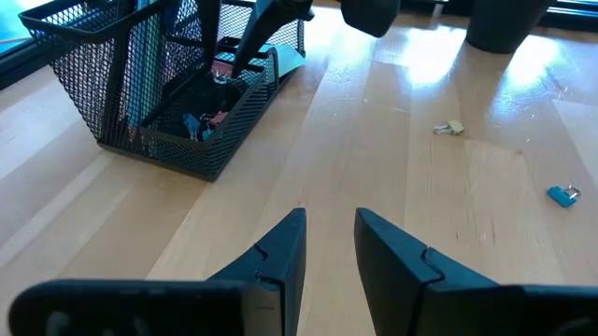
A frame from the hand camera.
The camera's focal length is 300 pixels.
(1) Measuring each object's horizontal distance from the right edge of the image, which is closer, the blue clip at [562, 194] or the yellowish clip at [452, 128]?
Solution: The blue clip.
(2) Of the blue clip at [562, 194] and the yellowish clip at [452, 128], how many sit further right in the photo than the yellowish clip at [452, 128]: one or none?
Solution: One.
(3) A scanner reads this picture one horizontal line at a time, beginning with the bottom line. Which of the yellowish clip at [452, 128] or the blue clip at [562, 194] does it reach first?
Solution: The blue clip.
